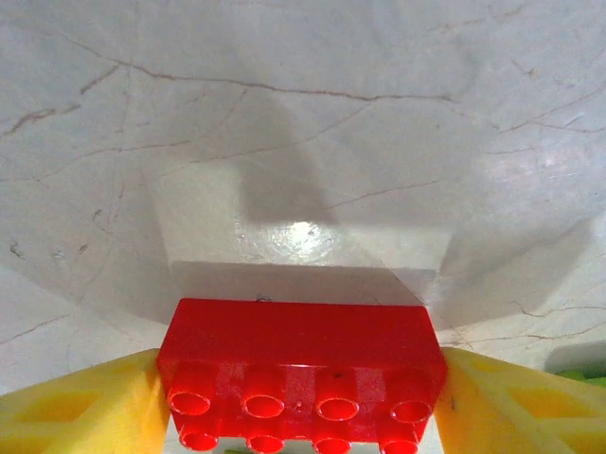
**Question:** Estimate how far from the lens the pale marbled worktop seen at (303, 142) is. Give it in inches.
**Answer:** 2.8

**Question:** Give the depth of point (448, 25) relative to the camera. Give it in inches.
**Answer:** 2.4

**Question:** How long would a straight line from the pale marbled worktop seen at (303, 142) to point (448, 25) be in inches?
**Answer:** 1.2

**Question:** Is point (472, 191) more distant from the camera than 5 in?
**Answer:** no

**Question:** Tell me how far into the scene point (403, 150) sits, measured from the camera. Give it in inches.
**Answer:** 2.8

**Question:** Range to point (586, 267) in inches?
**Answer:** 3.4

